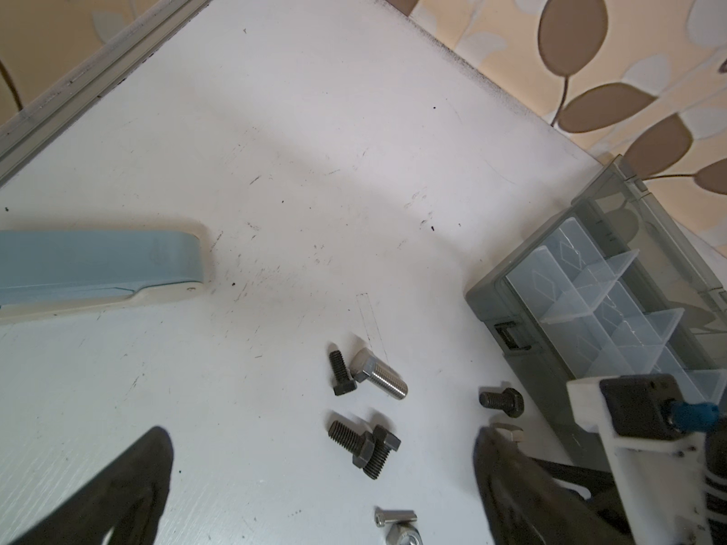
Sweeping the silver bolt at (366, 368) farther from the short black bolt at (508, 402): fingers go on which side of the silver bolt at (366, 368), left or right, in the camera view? right
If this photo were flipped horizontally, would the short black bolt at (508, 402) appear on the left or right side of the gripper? left
